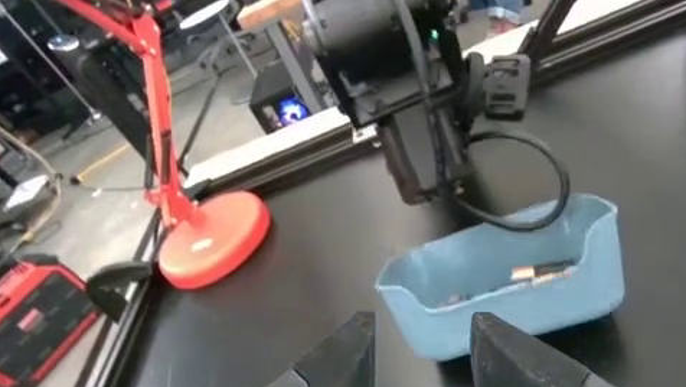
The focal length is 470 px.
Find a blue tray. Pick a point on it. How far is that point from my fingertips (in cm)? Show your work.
Where the fingertips would meet: pixel (426, 335), depth ≈ 11.0 cm
Blue tray: pixel (463, 263), depth ≈ 35.0 cm
Forward = object depth - fingertip depth = 35.0 - 11.0 = 24.0 cm
Right of the fingertips ≈ 5.0 cm
Down from the fingertips ≈ -1.1 cm
Distance = sqrt(forward^2 + right^2 + down^2) = sqrt(24.0^2 + 5.0^2 + (-1.1)^2) = 24.5 cm
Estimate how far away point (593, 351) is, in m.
0.308
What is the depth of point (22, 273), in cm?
264.6
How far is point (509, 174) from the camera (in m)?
0.475
